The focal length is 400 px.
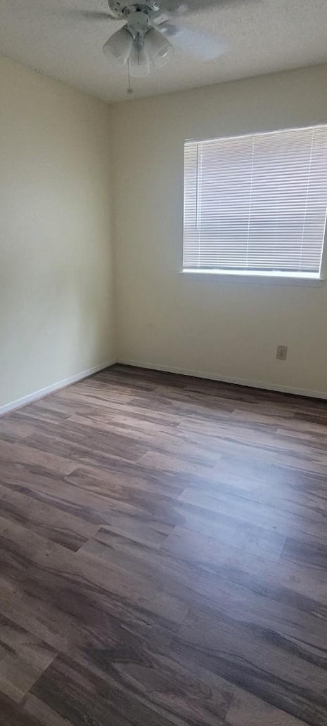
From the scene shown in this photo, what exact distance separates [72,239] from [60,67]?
1180 mm

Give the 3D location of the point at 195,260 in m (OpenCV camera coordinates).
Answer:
(0.28, -0.91, 3.60)

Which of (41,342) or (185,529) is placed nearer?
(185,529)

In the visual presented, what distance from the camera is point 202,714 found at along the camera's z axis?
3.73 ft

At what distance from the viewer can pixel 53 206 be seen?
10.4 feet

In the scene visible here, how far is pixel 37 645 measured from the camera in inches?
51.7

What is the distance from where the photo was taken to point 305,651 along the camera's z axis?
1.31 m

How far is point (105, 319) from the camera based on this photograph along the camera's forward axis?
13.2 feet

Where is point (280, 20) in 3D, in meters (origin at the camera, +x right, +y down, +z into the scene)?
(0.62, -1.83, 2.18)

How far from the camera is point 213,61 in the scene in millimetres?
2669

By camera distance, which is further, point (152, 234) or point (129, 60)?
point (152, 234)

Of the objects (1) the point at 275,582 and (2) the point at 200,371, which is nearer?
(1) the point at 275,582

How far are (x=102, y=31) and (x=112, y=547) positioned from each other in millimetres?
2696

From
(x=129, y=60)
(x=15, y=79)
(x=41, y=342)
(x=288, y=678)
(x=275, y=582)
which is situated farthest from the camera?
(x=41, y=342)

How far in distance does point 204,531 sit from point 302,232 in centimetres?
233

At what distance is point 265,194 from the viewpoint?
3.15m

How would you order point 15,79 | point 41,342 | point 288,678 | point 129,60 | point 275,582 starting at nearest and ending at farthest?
point 288,678 → point 275,582 → point 129,60 → point 15,79 → point 41,342

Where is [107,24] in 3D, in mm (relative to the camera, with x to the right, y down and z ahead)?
(-304, -1825, 2191)

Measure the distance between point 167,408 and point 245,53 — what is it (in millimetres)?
2432

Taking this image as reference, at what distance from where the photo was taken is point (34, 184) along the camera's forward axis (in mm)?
2974

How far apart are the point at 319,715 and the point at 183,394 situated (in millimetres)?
2409

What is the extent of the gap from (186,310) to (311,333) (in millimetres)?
1112

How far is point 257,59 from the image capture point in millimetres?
2672
